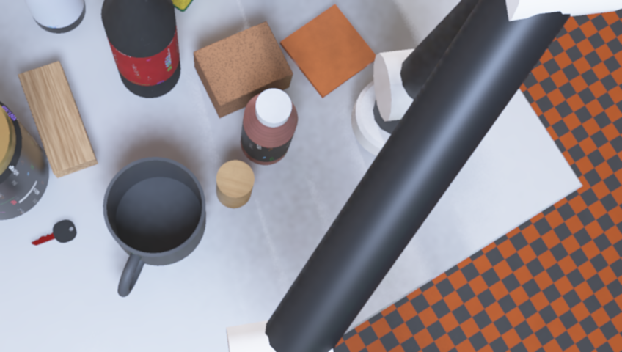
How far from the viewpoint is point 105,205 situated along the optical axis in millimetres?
725

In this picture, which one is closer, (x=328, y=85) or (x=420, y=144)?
(x=420, y=144)

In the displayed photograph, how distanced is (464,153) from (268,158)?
0.347m

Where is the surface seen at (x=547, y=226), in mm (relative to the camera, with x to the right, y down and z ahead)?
(417, 89, 1496)

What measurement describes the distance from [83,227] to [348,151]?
26.3 cm

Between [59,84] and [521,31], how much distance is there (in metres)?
0.496

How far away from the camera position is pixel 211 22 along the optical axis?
0.849 m

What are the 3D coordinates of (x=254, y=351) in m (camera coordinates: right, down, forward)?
(-0.035, 0.109, 0.529)

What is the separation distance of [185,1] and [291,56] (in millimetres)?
116

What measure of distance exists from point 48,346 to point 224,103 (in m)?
0.272

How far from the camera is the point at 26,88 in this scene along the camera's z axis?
31.12 inches

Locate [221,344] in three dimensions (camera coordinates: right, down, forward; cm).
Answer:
(-8.2, 15.6, 78.6)

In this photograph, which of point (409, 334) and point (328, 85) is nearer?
point (328, 85)

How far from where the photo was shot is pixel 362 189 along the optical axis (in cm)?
49.3

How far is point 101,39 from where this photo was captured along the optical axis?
83.2cm

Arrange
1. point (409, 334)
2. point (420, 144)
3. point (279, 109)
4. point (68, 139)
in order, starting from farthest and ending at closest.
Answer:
point (409, 334), point (68, 139), point (279, 109), point (420, 144)

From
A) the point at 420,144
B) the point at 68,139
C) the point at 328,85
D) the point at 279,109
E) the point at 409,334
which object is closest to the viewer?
the point at 420,144

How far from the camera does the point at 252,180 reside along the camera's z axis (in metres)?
0.761

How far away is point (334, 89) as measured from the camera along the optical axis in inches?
33.37

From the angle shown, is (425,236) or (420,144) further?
(425,236)

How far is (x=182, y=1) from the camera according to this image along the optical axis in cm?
82.3

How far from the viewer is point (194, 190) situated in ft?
2.598

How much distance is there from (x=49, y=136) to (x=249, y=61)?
0.646ft
